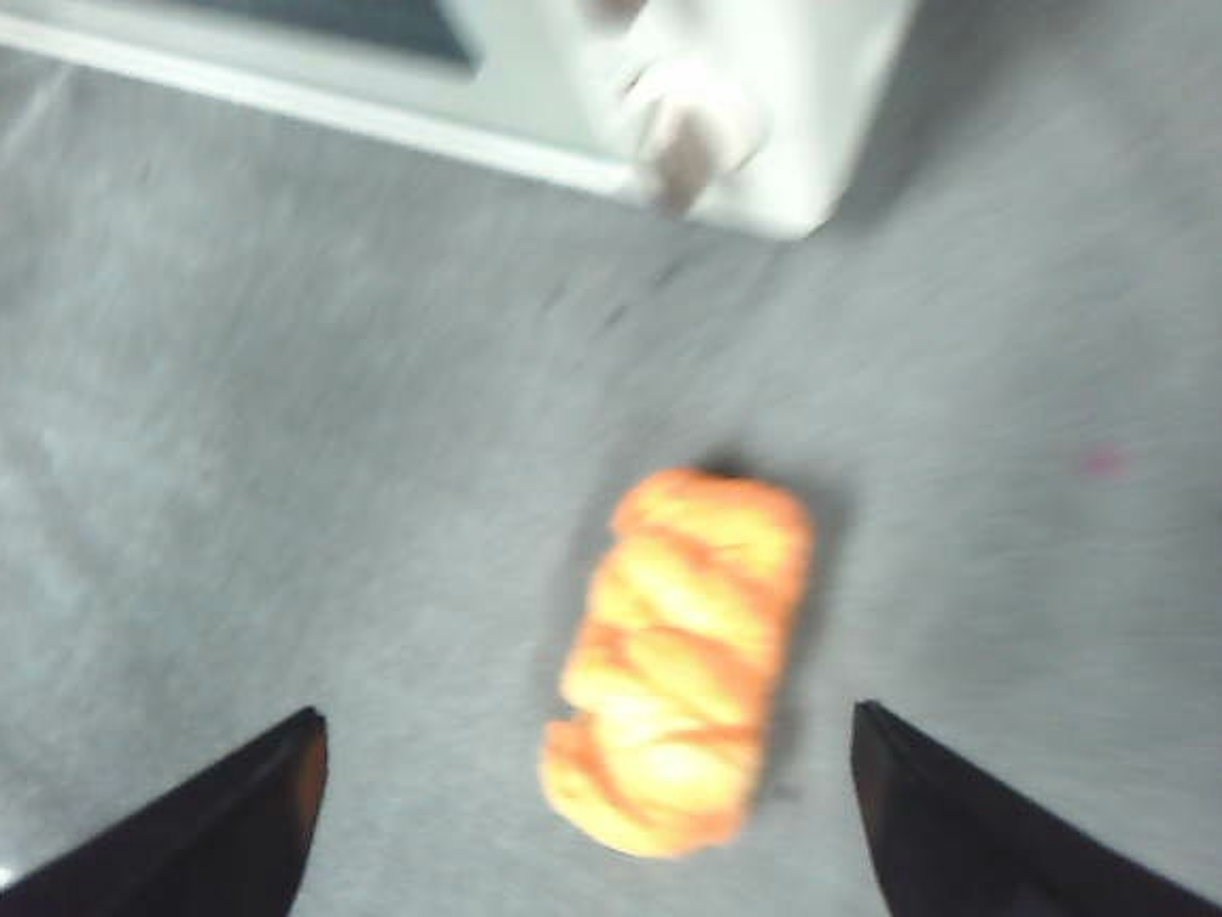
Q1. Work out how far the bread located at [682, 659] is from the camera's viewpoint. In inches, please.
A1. Looks like 10 in.

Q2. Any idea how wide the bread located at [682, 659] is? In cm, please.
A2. Just about 6 cm.

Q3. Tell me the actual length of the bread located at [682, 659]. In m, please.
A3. Roughly 0.11 m at its longest.

